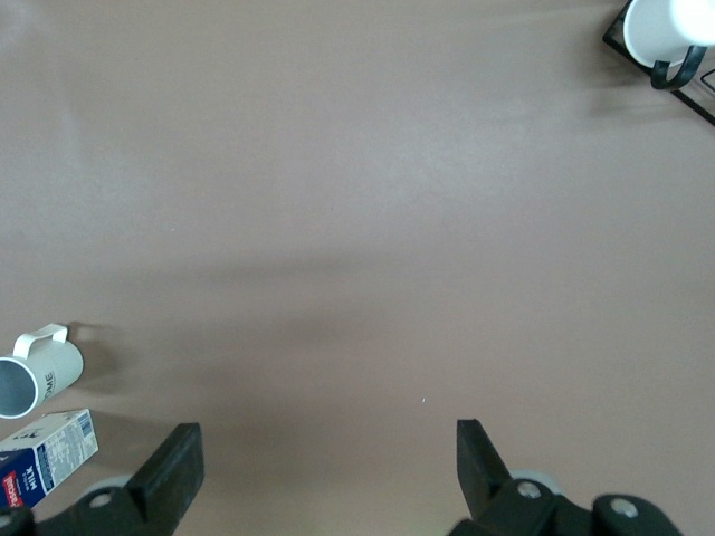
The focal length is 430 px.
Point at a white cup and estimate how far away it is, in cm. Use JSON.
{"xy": [46, 363], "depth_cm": 56.9}
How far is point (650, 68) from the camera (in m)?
0.540
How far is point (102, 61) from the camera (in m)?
0.575
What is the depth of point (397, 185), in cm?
58.8
